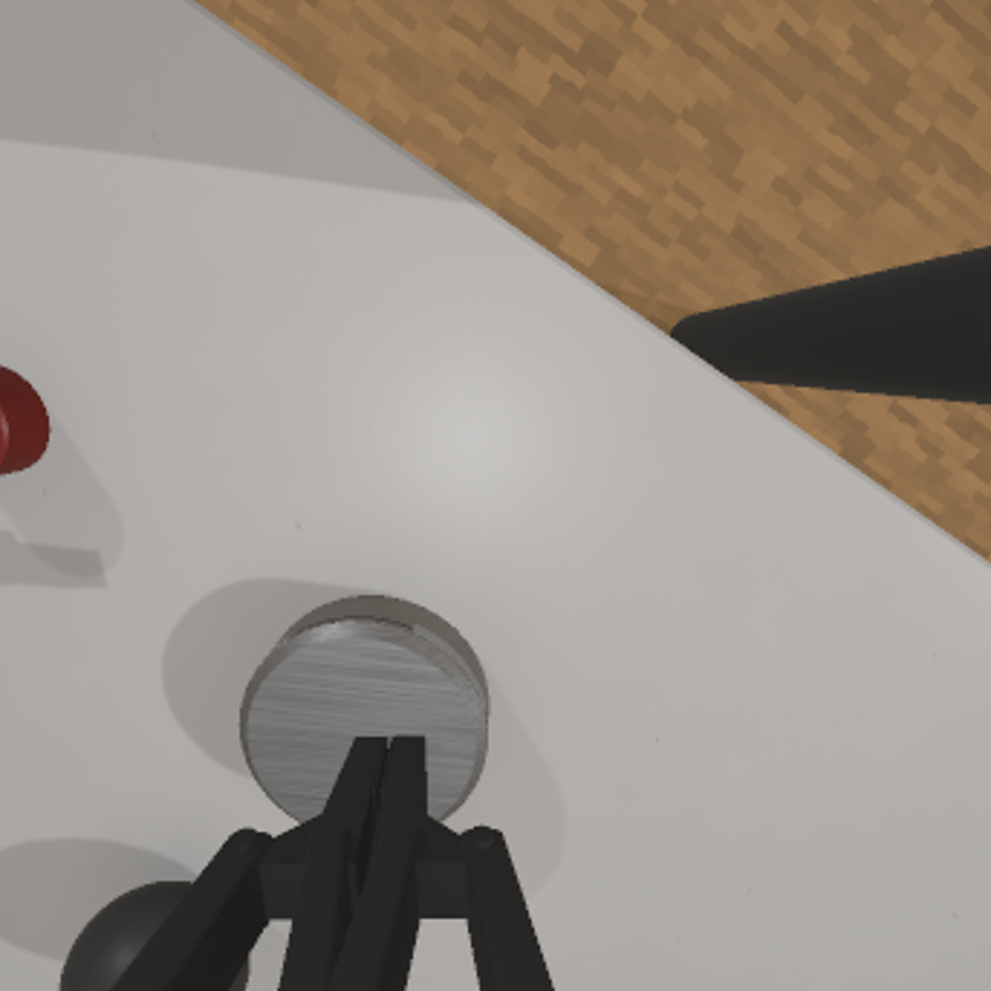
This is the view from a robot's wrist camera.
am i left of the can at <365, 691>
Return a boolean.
False

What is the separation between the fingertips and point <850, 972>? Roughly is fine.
Close to 263mm.

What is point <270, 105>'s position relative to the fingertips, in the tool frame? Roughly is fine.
Estimate: 41mm left, 155mm up and 107mm forward.

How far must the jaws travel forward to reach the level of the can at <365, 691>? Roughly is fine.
65mm ahead.

